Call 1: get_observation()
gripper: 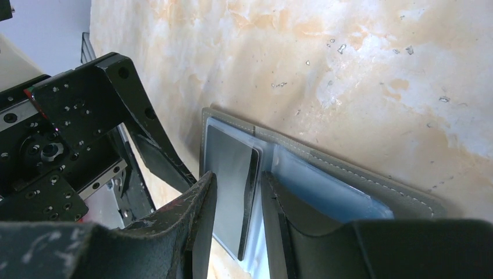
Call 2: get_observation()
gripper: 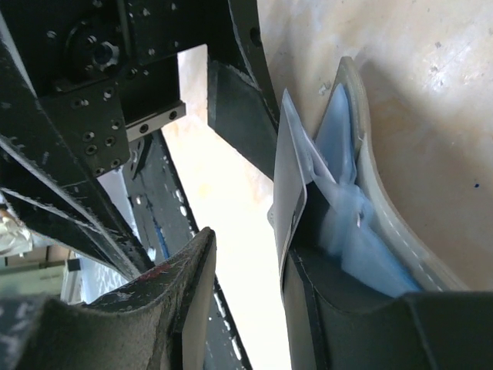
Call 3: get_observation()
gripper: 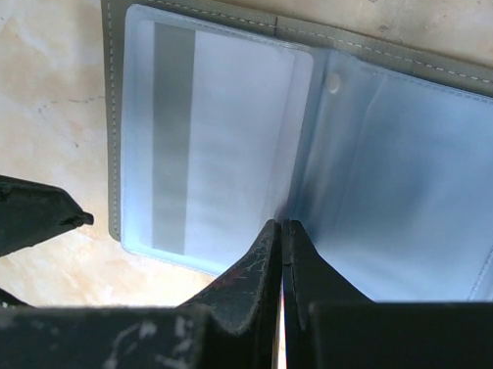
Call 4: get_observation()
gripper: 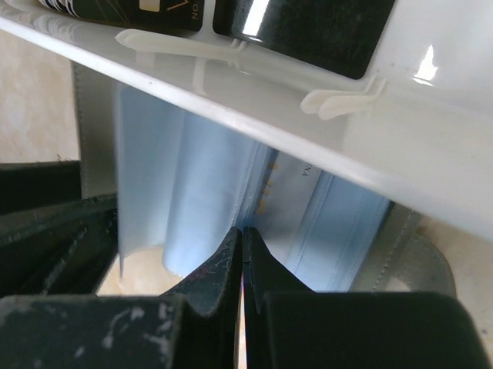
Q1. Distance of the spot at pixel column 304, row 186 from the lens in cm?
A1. 13.0 cm

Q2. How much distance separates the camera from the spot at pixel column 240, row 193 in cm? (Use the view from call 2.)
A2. 23.0 cm

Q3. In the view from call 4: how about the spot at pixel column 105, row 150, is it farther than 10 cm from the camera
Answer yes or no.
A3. yes

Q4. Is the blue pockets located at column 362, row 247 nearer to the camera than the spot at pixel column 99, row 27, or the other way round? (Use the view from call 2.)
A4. the blue pockets located at column 362, row 247

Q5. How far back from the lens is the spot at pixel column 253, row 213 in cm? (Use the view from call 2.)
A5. 21.8 cm

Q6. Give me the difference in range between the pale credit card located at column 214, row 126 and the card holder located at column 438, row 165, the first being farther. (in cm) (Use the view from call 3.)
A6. 2.4 cm

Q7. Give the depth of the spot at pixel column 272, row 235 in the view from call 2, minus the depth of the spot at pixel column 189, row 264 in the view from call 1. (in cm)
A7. 13.1 cm

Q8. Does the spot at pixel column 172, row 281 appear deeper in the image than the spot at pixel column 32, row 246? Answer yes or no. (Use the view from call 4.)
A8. yes

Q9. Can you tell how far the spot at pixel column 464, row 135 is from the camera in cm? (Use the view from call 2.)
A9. 11.3 cm

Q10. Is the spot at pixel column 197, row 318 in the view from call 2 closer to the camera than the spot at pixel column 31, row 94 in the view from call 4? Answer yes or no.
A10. yes

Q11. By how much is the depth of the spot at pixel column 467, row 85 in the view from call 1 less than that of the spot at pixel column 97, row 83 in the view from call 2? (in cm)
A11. 6.4 cm

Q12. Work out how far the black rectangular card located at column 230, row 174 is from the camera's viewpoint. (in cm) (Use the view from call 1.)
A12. 17.5 cm

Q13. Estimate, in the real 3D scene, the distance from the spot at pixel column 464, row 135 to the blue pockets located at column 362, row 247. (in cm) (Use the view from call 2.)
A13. 5.3 cm

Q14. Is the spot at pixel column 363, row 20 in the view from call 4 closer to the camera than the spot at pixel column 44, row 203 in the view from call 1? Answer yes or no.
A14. yes

